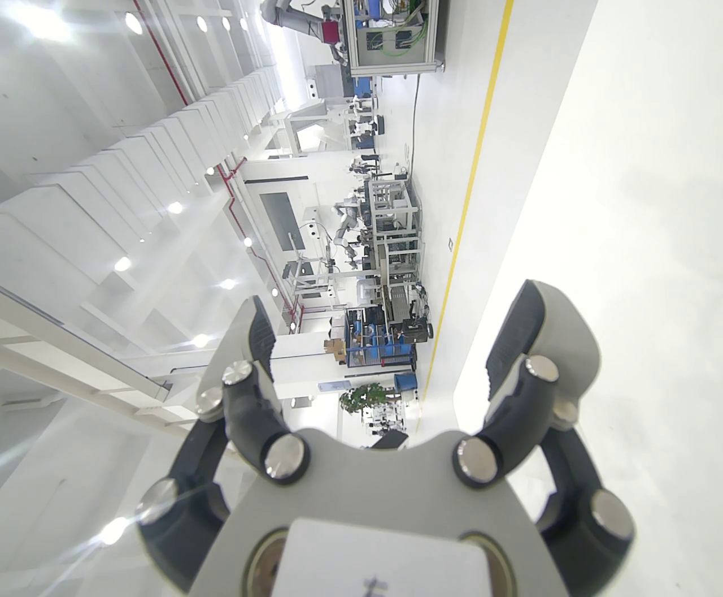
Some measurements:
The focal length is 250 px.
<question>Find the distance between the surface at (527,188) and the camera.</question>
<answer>Close to 144.3 centimeters.</answer>
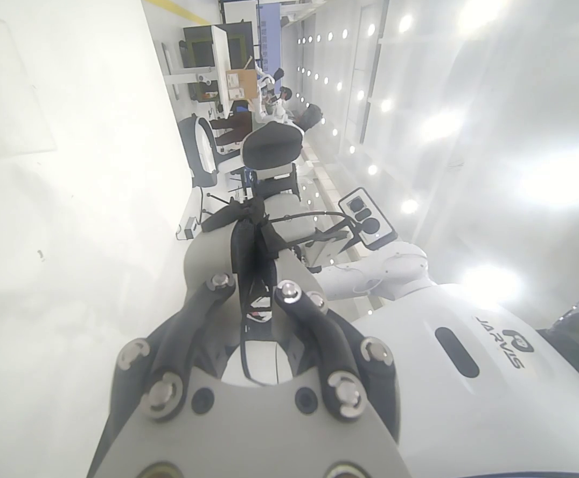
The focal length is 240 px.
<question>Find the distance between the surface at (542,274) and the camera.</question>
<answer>Close to 351.9 centimeters.</answer>
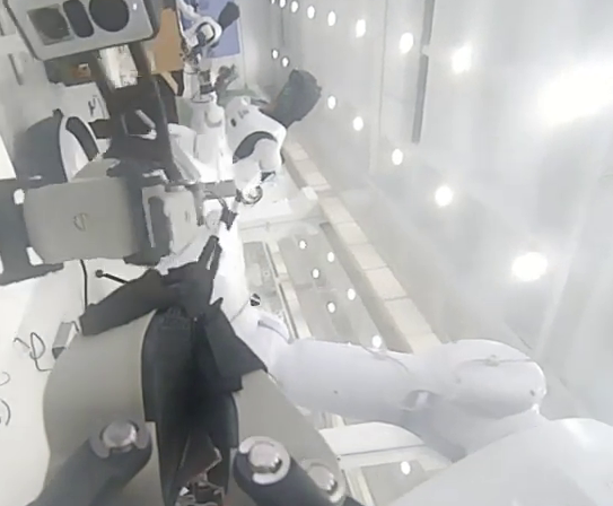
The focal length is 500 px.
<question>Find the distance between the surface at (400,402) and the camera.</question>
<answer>Close to 56.9 centimeters.</answer>
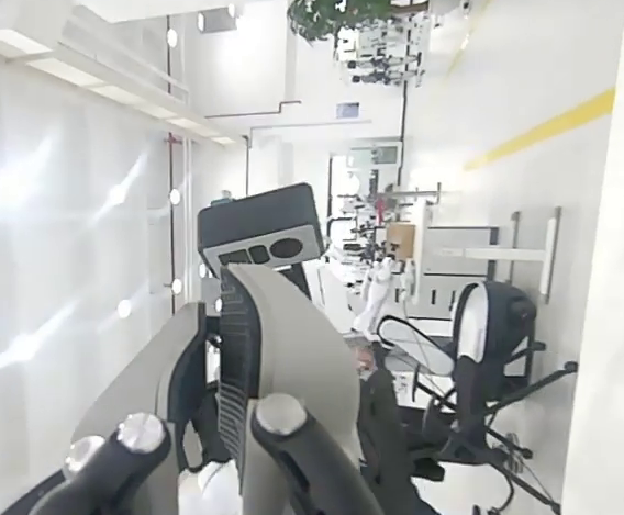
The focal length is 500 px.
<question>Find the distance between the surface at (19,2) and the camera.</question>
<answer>Close to 426.3 centimeters.</answer>
